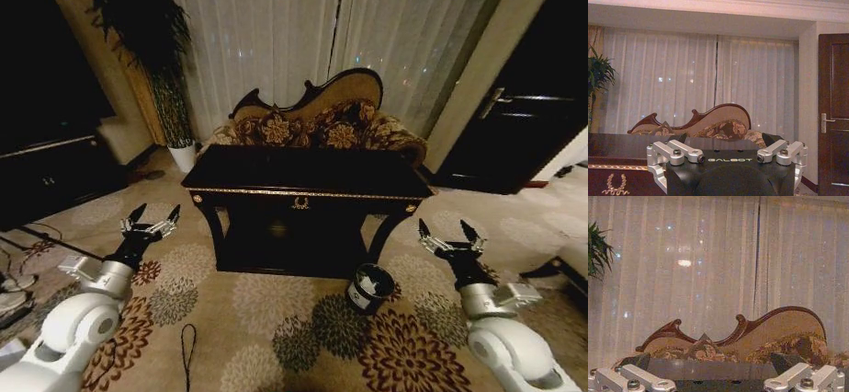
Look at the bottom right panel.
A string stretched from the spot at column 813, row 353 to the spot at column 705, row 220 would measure 1.82 m.
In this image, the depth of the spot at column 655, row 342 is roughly 2.23 m.
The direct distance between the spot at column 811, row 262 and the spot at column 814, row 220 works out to 0.51 m.
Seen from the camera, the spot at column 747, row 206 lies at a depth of 3.11 m.
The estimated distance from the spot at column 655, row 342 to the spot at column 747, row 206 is 1.91 m.
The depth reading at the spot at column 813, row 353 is 2.16 m.
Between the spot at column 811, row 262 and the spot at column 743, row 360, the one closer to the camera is the spot at column 743, row 360.
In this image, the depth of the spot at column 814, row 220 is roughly 3.25 m.
